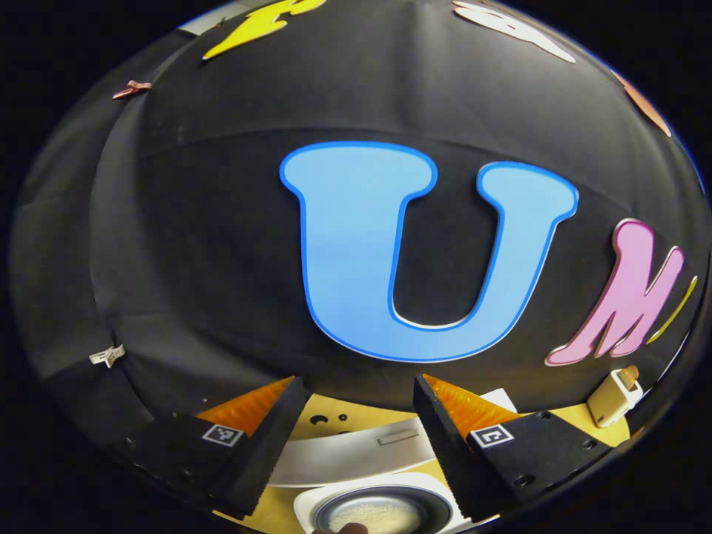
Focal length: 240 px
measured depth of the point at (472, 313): 10.4 inches
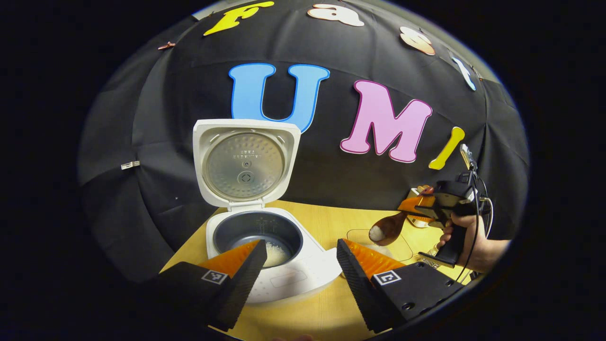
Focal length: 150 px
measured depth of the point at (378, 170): 22.6 inches
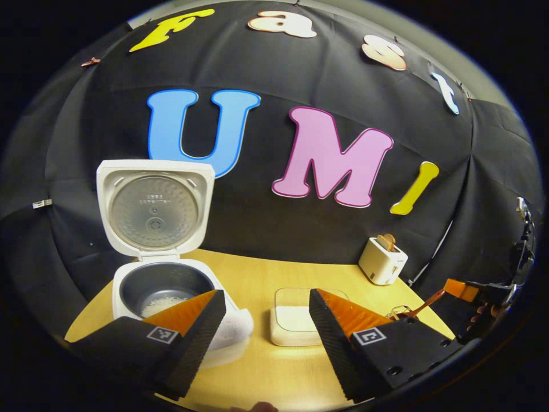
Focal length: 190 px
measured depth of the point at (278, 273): 25.7 inches
